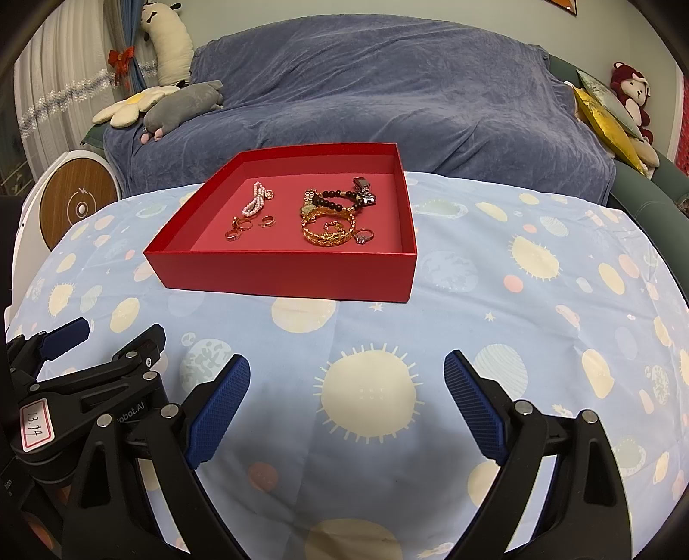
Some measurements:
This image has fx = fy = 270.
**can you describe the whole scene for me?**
black robot grippers with blue pads reach over a table covered in a light blue cloth with pale sun and spot shapes. an open red box on it holds bracelets, rings and other jewelry. behind it is a sofa draped in a grey-blue cover, with stuffed toys and cushions at the ends.

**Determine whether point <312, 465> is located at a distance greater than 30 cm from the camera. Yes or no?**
no

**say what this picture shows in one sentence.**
a red box of jewelry sits on a table with a light blue patterned cloth, with robot grippers in front and a covered sofa behind.

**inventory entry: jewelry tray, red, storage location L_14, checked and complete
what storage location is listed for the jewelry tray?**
L_14

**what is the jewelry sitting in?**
a red open box

